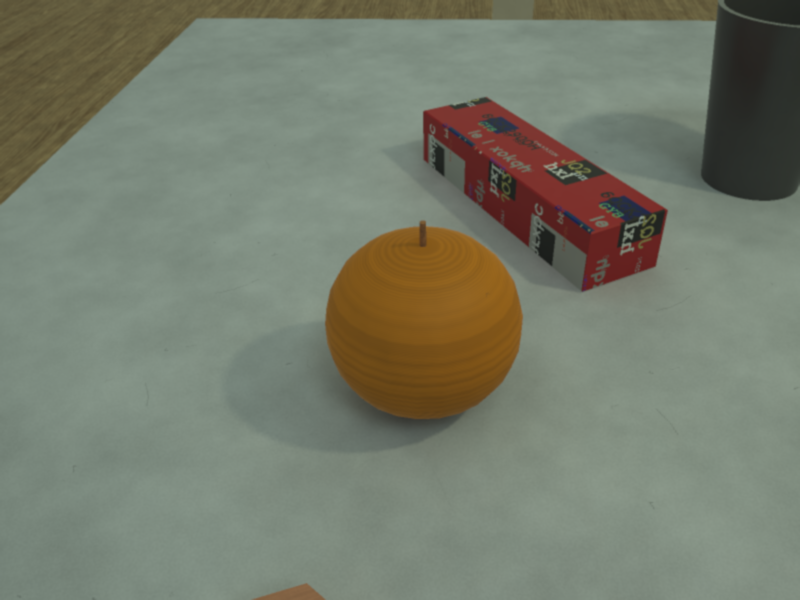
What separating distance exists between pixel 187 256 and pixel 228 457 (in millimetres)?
155

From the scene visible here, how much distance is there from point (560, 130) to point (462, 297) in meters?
0.307

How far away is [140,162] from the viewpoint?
1.680ft

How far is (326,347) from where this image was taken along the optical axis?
351mm

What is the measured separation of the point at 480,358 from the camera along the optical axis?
274mm

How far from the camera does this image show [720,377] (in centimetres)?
32.8

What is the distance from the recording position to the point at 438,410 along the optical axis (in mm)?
284

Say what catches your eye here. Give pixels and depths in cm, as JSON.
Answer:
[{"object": "box", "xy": [544, 192], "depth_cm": 39.2}]

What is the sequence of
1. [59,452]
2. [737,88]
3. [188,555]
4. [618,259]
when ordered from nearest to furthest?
1. [188,555]
2. [59,452]
3. [618,259]
4. [737,88]

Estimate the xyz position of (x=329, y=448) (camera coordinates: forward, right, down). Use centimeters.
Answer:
(30.1, -2.8, 5.9)

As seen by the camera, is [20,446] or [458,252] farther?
[20,446]

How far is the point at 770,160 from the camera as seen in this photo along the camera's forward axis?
431mm

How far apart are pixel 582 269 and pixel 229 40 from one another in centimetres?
48.7

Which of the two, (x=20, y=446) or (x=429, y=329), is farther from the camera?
(x=20, y=446)

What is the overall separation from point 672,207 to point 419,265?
23.4 centimetres

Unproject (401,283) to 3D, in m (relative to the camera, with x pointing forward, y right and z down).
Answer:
(0.271, 0.001, -0.006)

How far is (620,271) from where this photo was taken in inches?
15.14

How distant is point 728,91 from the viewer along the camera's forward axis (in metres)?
0.424
